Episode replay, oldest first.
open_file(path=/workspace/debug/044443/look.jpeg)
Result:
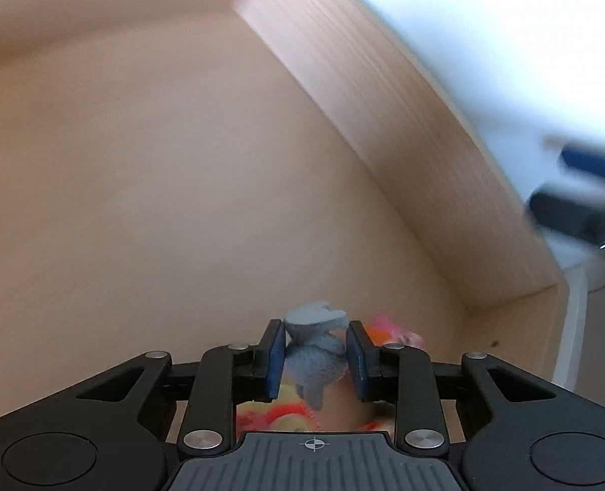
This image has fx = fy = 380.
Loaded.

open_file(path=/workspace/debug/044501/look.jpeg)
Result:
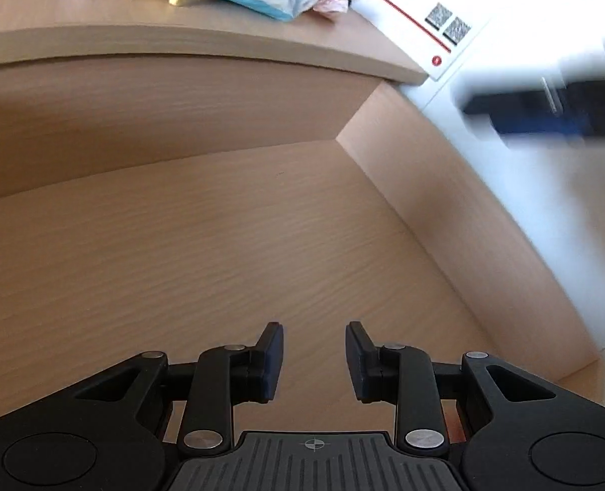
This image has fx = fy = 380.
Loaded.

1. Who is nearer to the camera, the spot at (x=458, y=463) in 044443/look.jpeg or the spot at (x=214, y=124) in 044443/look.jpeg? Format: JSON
{"value": "spot at (x=458, y=463) in 044443/look.jpeg"}
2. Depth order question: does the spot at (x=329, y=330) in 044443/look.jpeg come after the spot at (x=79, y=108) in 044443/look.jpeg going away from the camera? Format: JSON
{"value": false}
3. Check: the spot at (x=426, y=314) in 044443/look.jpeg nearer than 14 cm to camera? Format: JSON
{"value": false}
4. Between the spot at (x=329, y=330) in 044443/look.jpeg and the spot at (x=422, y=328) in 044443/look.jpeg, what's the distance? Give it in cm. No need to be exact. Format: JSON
{"value_cm": 20}
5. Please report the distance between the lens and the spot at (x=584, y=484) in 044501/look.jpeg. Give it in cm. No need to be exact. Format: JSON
{"value_cm": 4}
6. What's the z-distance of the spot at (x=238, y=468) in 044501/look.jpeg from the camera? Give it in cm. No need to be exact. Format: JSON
{"value_cm": 5}
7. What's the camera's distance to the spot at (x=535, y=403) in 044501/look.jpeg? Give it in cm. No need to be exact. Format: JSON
{"value_cm": 6}
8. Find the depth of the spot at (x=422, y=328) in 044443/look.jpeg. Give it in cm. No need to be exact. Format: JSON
{"value_cm": 32}
